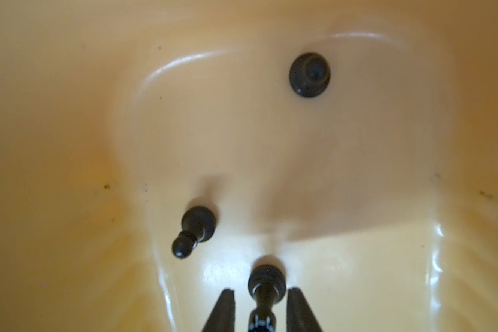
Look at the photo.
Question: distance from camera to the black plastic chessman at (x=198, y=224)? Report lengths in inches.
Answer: I'd say 4.2 inches.

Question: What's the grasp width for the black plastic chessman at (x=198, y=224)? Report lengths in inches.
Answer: Looks like 0.5 inches.

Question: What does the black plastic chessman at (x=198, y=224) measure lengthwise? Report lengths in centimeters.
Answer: About 2.2 centimeters.

